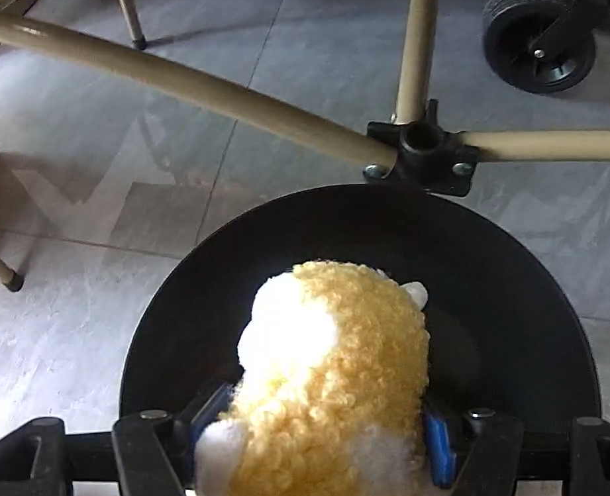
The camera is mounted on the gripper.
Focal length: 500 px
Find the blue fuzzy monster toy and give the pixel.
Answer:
I can't find the blue fuzzy monster toy in this picture.
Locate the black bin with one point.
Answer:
(521, 305)
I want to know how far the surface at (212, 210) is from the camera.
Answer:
Estimated at 57 centimeters.
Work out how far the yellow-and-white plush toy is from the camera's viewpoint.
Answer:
The yellow-and-white plush toy sits about 11 centimeters away.
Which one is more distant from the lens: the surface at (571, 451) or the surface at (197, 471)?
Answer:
I think the surface at (197, 471).
